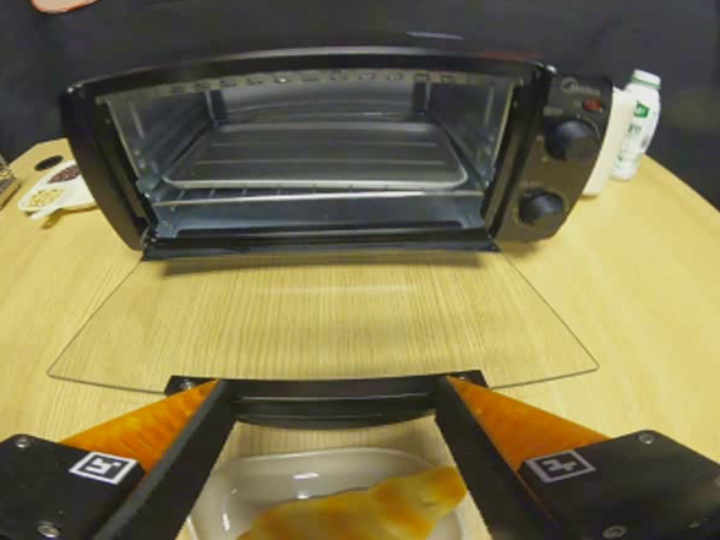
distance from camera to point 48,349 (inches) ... 9.7
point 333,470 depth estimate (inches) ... 7.6
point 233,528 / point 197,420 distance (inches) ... 4.1
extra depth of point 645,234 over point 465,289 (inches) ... 3.0
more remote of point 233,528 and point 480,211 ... point 480,211
